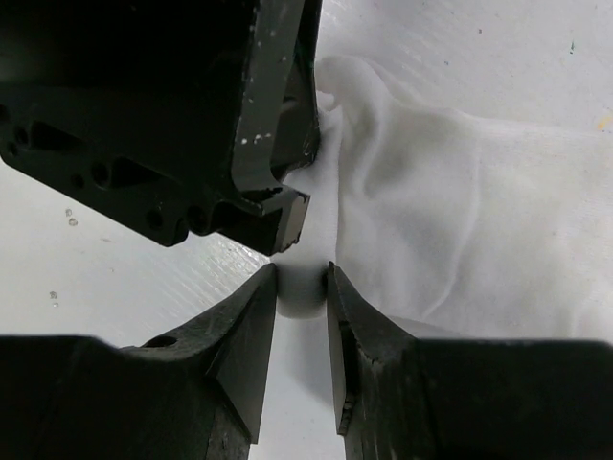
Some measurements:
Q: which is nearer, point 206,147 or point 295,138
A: Point 206,147
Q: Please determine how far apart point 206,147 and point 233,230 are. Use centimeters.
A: 1.5 centimeters
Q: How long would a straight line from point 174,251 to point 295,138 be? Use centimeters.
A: 8.6 centimeters
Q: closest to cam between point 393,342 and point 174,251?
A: Point 393,342
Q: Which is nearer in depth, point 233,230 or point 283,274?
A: Point 233,230
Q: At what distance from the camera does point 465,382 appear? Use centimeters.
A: 3.1 centimeters
